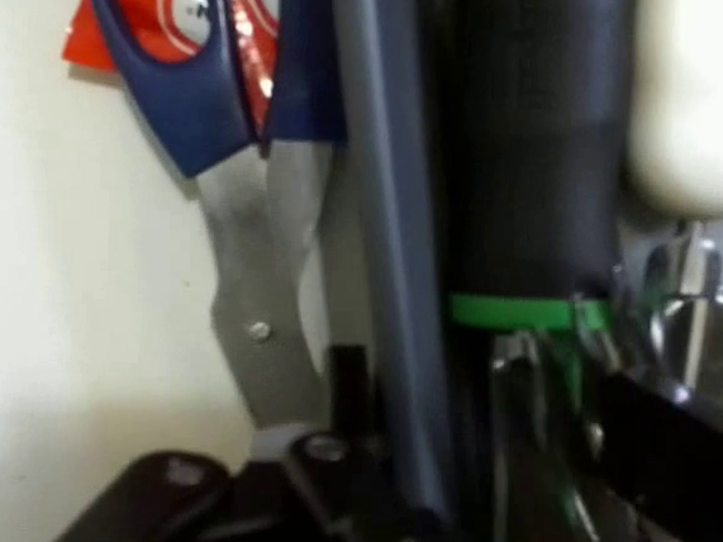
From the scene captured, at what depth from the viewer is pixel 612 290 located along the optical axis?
0.16 meters

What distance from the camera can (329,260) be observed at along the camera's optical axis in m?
0.19

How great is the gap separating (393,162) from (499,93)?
0.069 ft

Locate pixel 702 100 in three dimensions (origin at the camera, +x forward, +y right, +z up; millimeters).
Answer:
(158, 56, 28)

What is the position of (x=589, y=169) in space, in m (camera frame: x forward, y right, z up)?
(0.156, 0.037, 0.017)

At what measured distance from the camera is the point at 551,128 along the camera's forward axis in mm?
154

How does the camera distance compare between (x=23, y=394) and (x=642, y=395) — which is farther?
(x=23, y=394)

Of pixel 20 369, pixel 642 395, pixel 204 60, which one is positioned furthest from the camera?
pixel 20 369

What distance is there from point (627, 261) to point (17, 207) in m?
0.13

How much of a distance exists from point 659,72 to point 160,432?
0.13 metres

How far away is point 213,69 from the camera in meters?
0.18

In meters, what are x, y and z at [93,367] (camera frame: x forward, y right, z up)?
(0.206, -0.061, -0.022)

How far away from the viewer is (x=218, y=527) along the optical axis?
10.9 centimetres

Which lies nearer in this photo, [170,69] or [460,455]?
[460,455]

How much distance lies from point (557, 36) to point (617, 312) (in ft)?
0.15

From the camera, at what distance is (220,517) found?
111 millimetres

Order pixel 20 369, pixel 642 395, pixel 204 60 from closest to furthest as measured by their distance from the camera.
pixel 642 395 < pixel 204 60 < pixel 20 369

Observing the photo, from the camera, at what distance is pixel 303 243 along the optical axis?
0.619 ft

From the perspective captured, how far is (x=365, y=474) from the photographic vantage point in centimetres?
11.8

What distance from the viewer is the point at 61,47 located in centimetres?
19.7

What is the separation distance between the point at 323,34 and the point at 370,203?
0.04 meters

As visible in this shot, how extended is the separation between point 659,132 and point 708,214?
19 millimetres

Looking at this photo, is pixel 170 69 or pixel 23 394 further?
pixel 23 394
